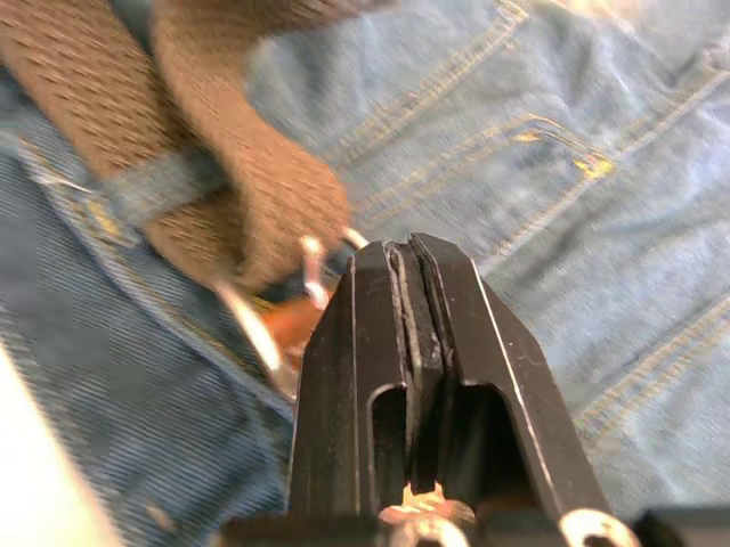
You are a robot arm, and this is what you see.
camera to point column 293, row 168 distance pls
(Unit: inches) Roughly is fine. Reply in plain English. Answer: From the viewpoint of this photo, point column 293, row 168 is 5 inches away.
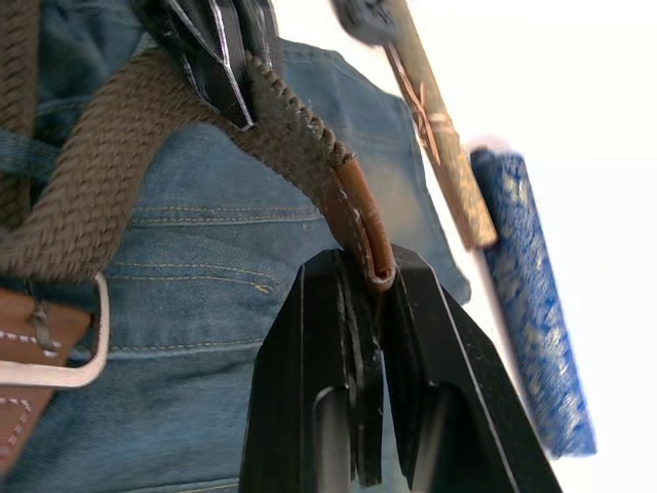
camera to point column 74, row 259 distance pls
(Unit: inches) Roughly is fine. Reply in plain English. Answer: From the viewpoint of this photo, point column 74, row 259 is 5 inches away.
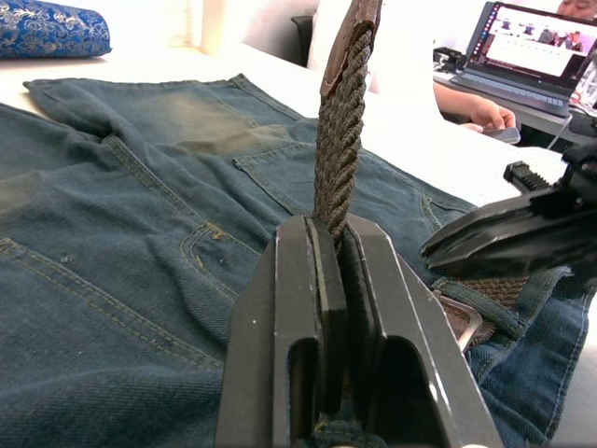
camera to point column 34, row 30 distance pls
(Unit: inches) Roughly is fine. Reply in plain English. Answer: From the viewpoint of this photo, point column 34, row 30 is 17 inches away.
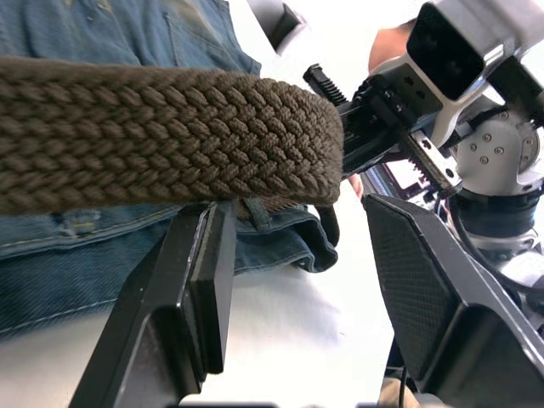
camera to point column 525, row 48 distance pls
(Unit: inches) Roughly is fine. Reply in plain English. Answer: From the viewpoint of this photo, point column 525, row 48 is 6 inches away.
